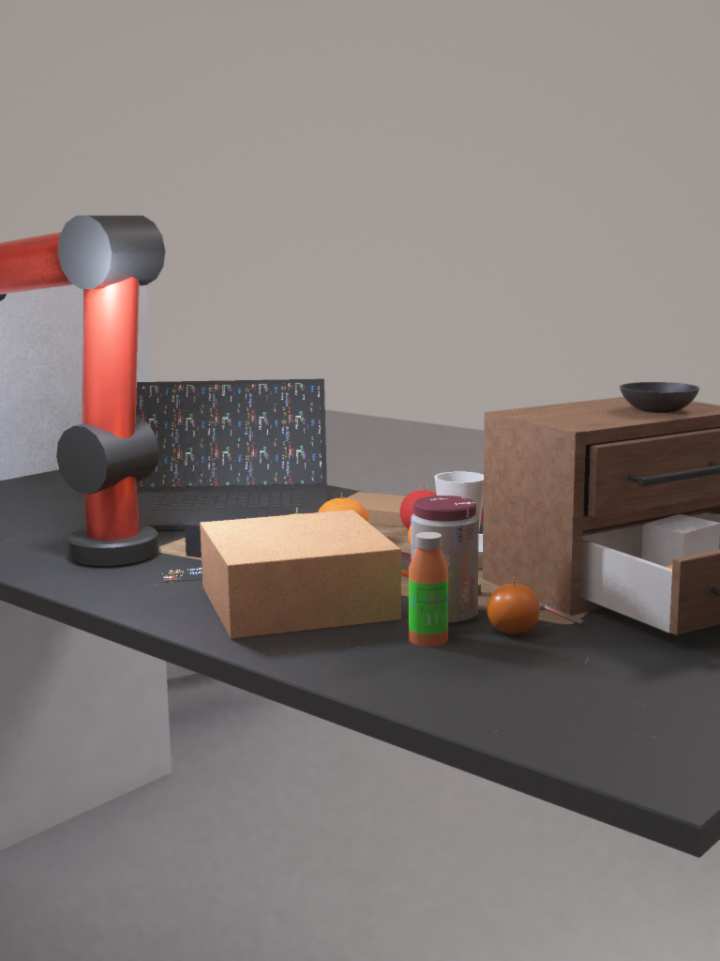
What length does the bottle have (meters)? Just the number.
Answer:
0.13
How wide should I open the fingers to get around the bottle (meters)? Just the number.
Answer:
0.04
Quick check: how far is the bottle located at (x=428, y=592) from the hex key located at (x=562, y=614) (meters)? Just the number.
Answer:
0.21
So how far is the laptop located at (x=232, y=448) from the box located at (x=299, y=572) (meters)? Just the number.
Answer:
0.78
